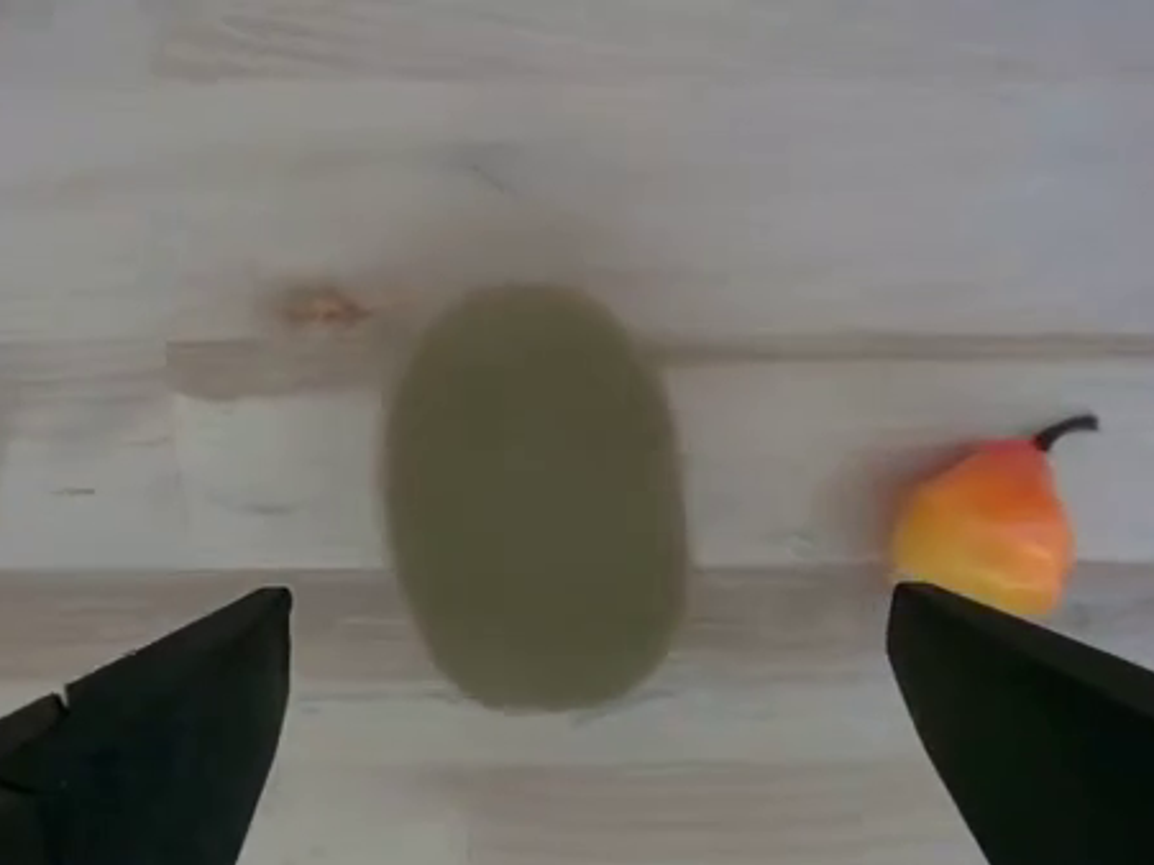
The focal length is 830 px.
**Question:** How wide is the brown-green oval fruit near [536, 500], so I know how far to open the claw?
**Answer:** About 6.1 centimetres across.

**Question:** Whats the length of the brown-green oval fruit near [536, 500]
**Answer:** Estimated 9.0 centimetres.

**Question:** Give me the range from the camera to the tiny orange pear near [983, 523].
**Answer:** Close to 14.6 centimetres.

